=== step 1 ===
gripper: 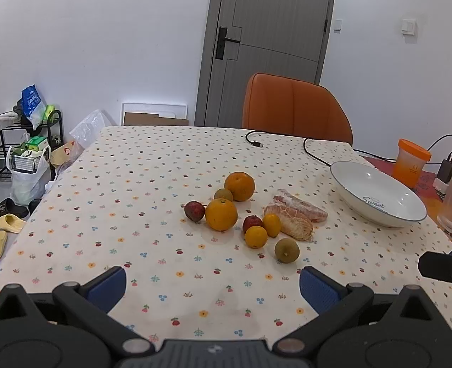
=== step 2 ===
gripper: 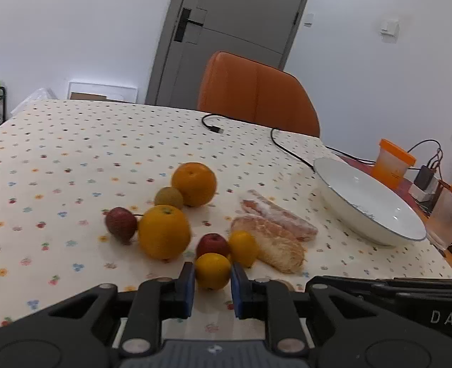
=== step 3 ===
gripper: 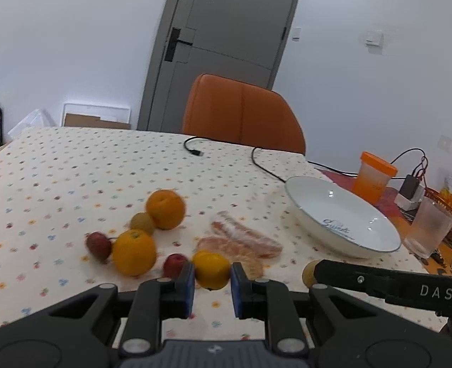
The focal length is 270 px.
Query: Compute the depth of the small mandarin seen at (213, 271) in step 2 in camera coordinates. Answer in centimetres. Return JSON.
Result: {"value_cm": 14.3}
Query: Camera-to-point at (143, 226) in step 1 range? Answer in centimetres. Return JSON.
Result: {"value_cm": 28.9}
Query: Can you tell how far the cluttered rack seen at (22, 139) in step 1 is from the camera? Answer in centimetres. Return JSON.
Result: {"value_cm": 141.7}
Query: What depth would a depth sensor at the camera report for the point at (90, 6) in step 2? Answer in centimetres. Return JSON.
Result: {"value_cm": 115.5}
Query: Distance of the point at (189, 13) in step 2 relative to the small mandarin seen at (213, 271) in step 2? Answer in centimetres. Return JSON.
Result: {"value_cm": 166.9}
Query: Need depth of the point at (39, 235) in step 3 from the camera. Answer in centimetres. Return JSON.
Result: {"value_cm": 19.9}
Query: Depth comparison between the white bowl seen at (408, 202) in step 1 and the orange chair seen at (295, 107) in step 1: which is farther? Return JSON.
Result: {"value": "orange chair"}
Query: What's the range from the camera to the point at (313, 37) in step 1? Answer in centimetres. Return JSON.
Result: {"value_cm": 164.0}
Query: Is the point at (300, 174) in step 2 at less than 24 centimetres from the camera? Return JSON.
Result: {"value": false}
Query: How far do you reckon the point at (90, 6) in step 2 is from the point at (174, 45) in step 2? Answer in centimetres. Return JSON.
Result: {"value_cm": 59.8}
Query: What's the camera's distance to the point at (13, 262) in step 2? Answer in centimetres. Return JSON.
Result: {"value_cm": 12.4}
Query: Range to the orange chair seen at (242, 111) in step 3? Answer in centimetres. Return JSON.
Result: {"value_cm": 82.1}
